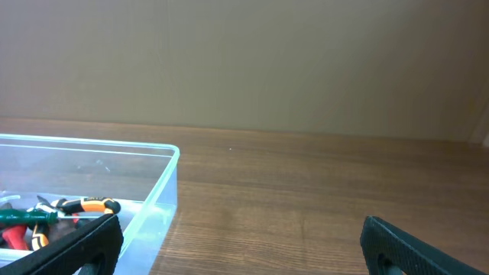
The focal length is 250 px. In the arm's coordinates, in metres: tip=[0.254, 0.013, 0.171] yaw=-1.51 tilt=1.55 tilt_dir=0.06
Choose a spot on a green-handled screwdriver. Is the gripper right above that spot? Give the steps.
Green-handled screwdriver: at (14, 217)
Where the gripper would land: below the picture
Error right in the picture: about -0.270 m
Error up in the picture: about 0.152 m
Picture right, in the arm's axes = (cos(yaw), sin(yaw)) = (cos(-1.51), sin(-1.51)) = (0.061, -0.998)
Picture up, in the arm's axes = (-sin(yaw), cos(yaw)) = (0.998, 0.061)
Move = error right * picture right + error up * picture up = -0.270 * (0.061, -0.998) + 0.152 * (0.998, 0.061) = (0.135, 0.279) m
Goal = tip + move = (0.254, 0.013) + (0.135, 0.279) = (0.389, 0.292) m
Length of the move = sqrt(0.135^2 + 0.279^2) = 0.310 m
Lined up (within 0.02 m)? 0.310 >= 0.02, so no
